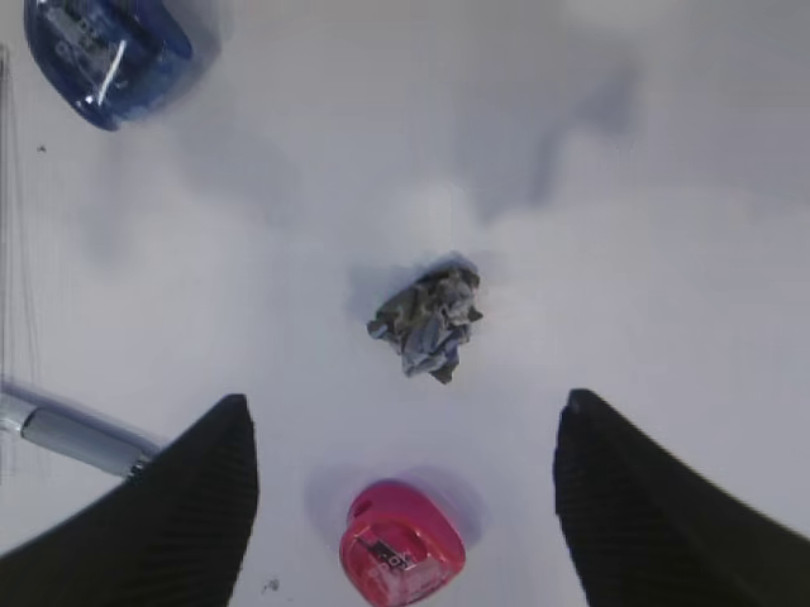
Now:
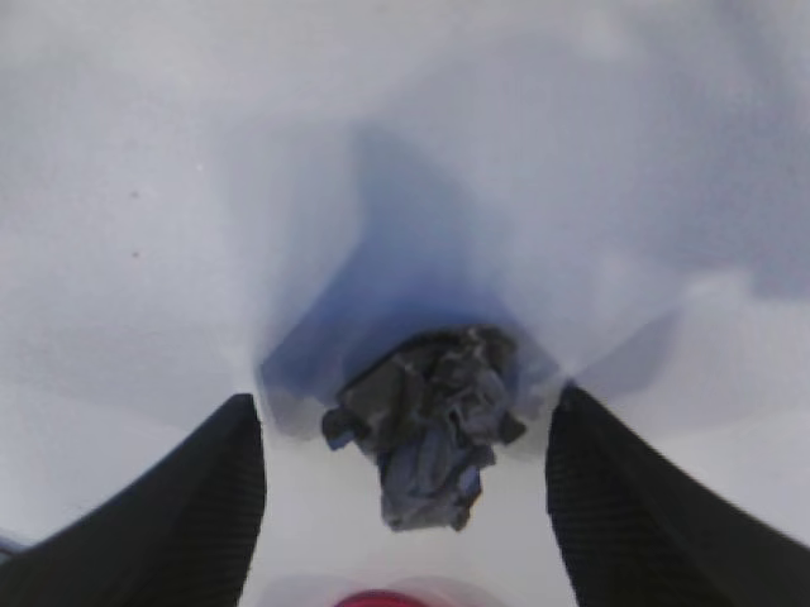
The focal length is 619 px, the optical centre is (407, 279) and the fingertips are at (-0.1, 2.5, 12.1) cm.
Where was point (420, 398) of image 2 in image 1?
[426, 301]
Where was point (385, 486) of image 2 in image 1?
[404, 351]
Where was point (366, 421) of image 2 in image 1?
[395, 312]
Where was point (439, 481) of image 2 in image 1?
[435, 346]
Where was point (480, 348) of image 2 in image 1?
[458, 274]
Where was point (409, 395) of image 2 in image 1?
[419, 299]
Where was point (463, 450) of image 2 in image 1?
[449, 331]
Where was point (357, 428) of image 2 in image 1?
[389, 322]
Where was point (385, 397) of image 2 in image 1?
[407, 297]
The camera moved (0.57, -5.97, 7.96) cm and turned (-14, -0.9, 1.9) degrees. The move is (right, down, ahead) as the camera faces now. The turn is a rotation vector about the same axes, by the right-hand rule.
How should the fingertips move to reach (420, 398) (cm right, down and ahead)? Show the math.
Same point in image 1: (426, 301)
Lens distortion: small
Without the rotation = (426, 301) rotated by (14, 0.9, -1.9) degrees = (434, 147)
Disparity in y = 147 − 398 = -251 px
Pixels from centre = 147 − 279 = -132 px
Depth = (focal length × move down − pixels from centre × move ahead) ÷ disparity = (619 × (-5.97) − (-132) × 7.96) ÷ (-251) = (-3695.43 − (-1050.72)) ÷ (-251) = -2644.71 ÷ (-251) = 10.5 cm
Right of the camera = (x − centre x) × depth ÷ focal length = (420 − 407) × 10.5 ÷ 619 = 0.2 cm
Down from the camera = (y − centre y) × depth ÷ focal length = (398 − 279) × 10.5 ÷ 619 = 2.0 cm
From the fingertips = (right, down, depth) − fingertips = (0.2, 2.0, 10.5) − (-0.1, 2.5, 12.1) = (0.3, -0.5, -1.6) cm
Between the fingers? maybe
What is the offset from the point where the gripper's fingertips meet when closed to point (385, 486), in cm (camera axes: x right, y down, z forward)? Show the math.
Same point in image 1: (404, 351)
Lens distortion: small
Without the rotation = (404, 351) rotated by (14, 0.9, -1.9) degrees = (414, 199)
Disparity in y = 199 − 486 = -287 px
Pixels from centre = 199 − 279 = -80 px
Depth = (focal length × move down − pixels from centre × move ahead) ÷ disparity = (619 × (-5.97) − (-80) × 7.96) ÷ (-287) = (-3695.43 − (-636.8)) ÷ (-287) = -3058.63 ÷ (-287) = 10.7 cm
Right of the camera = (x − centre x) × depth ÷ focal length = (385 − 407) × 10.7 ÷ 619 = -0.4 cm
Down from the camera = (y − centre y) × depth ÷ focal length = (486 − 279) × 10.7 ÷ 619 = 3.6 cm
From the fingertips = (right, down, depth) − fingertips = (-0.4, 3.6, 10.7) − (-0.1, 2.5, 12.1) = (-0.3, 1.1, -1.4) cm
Between the fingers? yes
